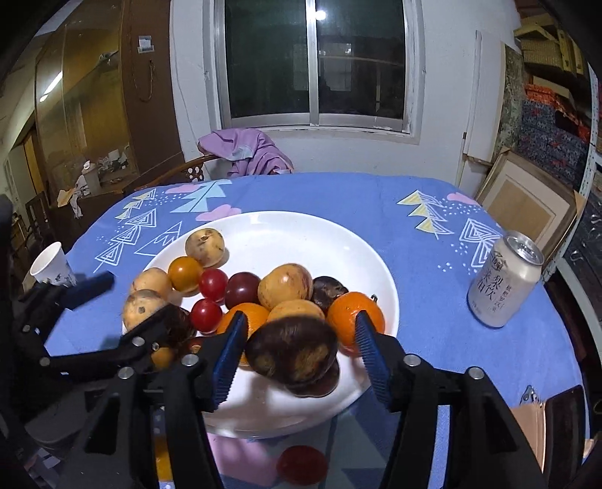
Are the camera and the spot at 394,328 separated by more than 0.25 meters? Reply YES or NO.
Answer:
NO
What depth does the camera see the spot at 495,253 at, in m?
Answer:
0.164 meters
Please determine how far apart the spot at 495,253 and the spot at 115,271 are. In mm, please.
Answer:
481 millimeters
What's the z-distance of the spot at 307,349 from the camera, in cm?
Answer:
11.6 centimeters
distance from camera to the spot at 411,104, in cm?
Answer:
98.6 centimeters
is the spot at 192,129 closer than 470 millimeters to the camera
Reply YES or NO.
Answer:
NO
